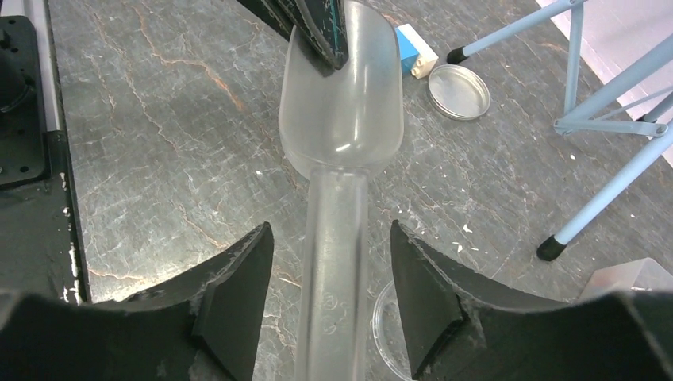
My fingers vs the translucent scoop: how far apart, left to right in mm? Just the number. Positive means left. Answer: -4
find the forward offset of the translucent scoop from the fingertips along the gripper's pointing direction
(Unit: mm) Just the number. Answer: 59
